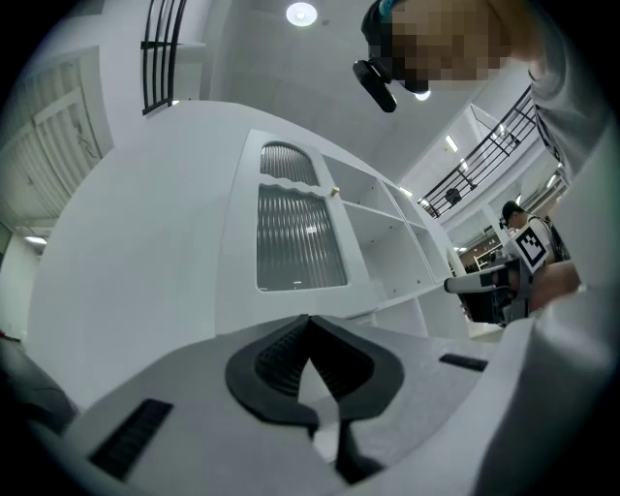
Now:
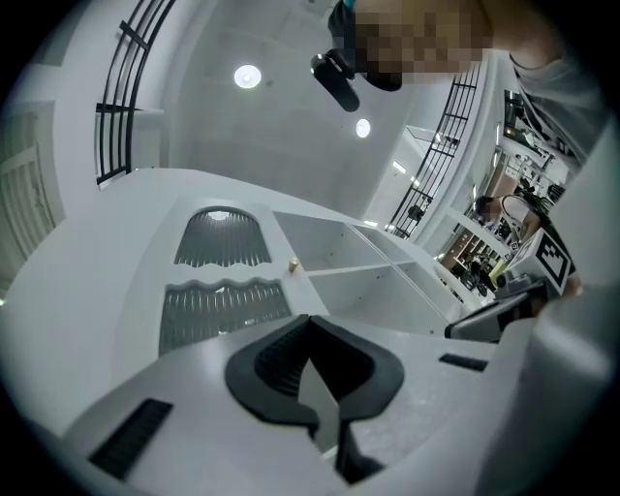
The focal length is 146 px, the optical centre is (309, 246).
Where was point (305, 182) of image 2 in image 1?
[348, 131]
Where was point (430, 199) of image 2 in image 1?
[472, 187]
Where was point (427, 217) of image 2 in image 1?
[462, 204]
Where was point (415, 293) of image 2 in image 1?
[415, 247]
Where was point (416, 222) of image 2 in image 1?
[450, 205]
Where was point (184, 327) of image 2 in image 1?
[270, 207]
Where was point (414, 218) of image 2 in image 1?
[449, 200]
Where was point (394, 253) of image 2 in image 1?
[411, 215]
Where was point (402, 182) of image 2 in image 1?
[450, 160]
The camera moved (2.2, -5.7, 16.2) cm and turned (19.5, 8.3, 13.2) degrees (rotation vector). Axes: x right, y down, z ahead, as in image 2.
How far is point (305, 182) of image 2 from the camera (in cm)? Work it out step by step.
Same point in image 1: (348, 131)
Lens distortion: too large to triangulate
Depth ~ 471.7 cm
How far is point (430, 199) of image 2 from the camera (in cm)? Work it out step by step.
Same point in image 1: (472, 187)
Lens distortion: too large to triangulate
Depth ~ 362.9 cm
